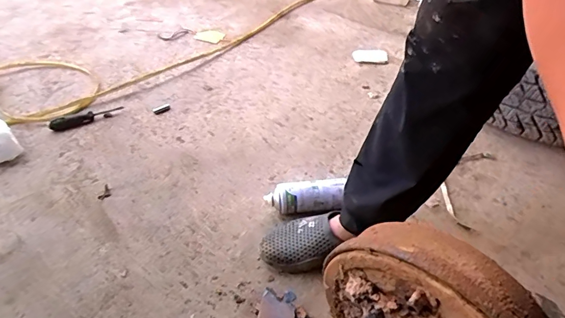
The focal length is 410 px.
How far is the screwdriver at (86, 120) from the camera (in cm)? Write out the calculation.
Edge pixels: (48, 127), (124, 107)
True size parallel to the image plane ≈ 22.0 cm
Size in the image = √((124 − 48)² + (127 − 107)²) = 79 px
Depth = focal length × true size / size in the image = 410 × 22.0 / 79 = 114.2 cm
